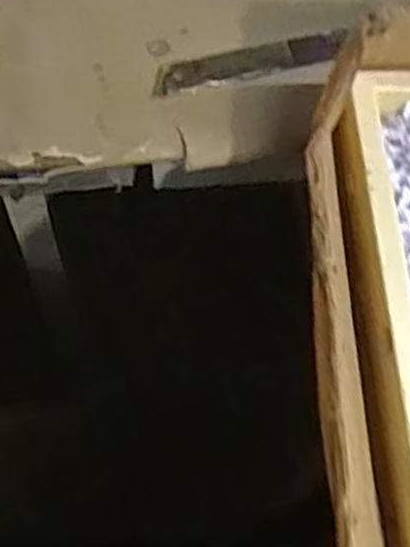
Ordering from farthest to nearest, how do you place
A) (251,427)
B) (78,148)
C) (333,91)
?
(251,427)
(78,148)
(333,91)

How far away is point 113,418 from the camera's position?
98.7cm

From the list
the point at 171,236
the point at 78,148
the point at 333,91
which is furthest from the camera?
the point at 171,236

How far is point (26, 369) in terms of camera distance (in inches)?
37.98

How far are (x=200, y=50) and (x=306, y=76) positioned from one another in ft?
0.168

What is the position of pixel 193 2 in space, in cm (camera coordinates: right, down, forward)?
(-0.6, -13.2, 37.2)

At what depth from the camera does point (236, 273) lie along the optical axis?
3.036ft

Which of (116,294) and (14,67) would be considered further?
(116,294)

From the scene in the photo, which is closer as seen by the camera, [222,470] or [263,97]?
[263,97]

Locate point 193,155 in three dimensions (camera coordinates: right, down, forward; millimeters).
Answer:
(-5, -51, 334)

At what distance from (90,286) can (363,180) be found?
66.5 centimetres

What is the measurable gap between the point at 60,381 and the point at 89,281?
0.137 meters

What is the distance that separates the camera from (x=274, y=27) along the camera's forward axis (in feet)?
1.193

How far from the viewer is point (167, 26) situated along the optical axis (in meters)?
0.361

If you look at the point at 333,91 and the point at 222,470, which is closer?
the point at 333,91

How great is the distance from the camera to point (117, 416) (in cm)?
98.7

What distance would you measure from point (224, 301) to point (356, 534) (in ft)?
2.295

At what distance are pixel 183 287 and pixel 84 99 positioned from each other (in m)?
0.599

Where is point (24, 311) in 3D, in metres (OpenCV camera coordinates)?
(-0.212, 0.043, 0.940)

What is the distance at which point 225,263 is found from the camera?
0.916 meters

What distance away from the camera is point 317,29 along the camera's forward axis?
1.198 ft

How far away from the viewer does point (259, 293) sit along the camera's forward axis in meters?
0.938

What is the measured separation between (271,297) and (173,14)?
0.604 m
